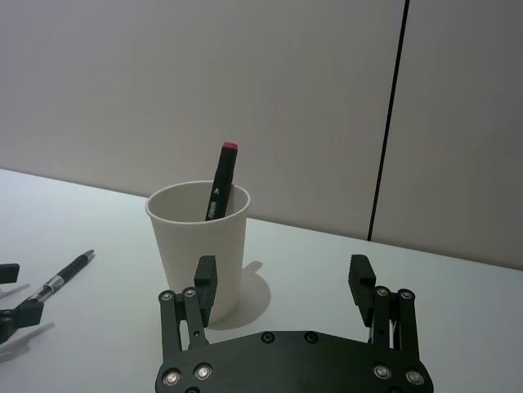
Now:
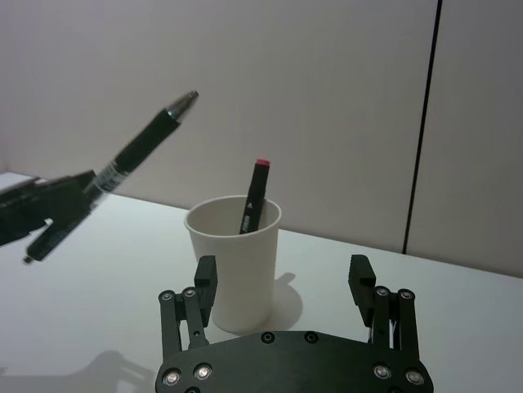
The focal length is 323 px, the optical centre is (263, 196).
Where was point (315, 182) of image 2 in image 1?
[282, 168]
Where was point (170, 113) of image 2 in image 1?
moved
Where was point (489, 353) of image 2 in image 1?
[450, 334]
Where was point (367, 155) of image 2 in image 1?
[335, 141]
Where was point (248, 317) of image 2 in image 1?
[214, 308]
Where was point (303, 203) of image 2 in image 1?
[270, 190]
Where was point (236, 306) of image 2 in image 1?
hidden
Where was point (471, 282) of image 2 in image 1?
[432, 267]
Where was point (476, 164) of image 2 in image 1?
[440, 153]
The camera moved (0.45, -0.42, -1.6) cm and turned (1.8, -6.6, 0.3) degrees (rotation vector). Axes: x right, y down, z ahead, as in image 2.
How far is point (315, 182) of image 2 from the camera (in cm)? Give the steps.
Match in image 1: (282, 168)
Lens distortion: small
With the camera's turn undone = (282, 168) rotated by (-1.8, 6.6, -0.3) degrees = (320, 178)
Shift in x = 320 − 315 = 5 px, too small to triangulate
Depth by eye ≈ 45.5 cm
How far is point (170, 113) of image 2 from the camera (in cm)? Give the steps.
Match in image 1: it moved, so can't triangulate
Depth by eye ≈ 14.8 cm
